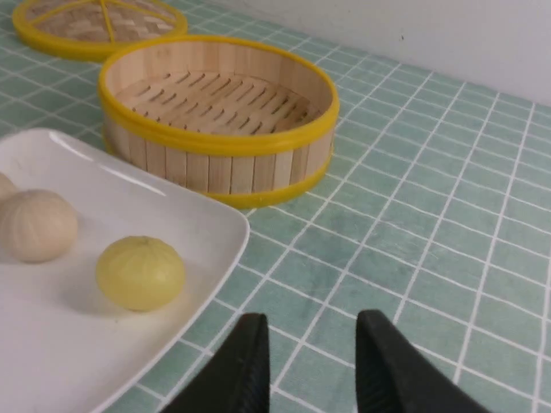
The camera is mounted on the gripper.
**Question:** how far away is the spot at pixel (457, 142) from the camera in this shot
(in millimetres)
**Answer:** 600

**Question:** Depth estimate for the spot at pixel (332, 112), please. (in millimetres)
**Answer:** 474

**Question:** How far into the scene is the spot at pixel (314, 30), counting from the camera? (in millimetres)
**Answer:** 828

